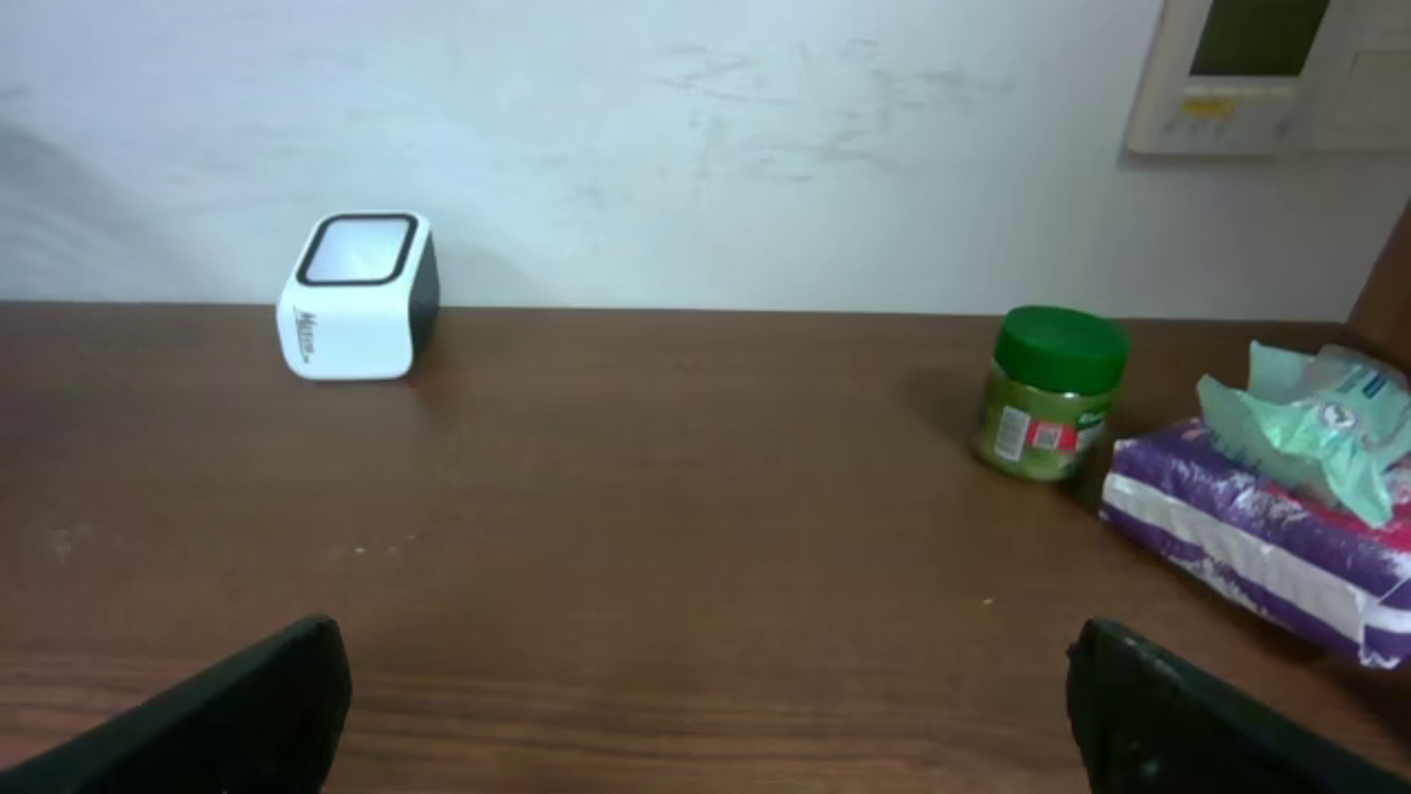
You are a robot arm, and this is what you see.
**Next: overall length of the jar.**
3.9 inches.

**Estimate the distance that separates the green wipes packet seen at (1315,426) and the jar seen at (1061,349).**
4.3 inches.

**Which of these two is further from the camera: the jar, the green wipes packet?**
The jar.

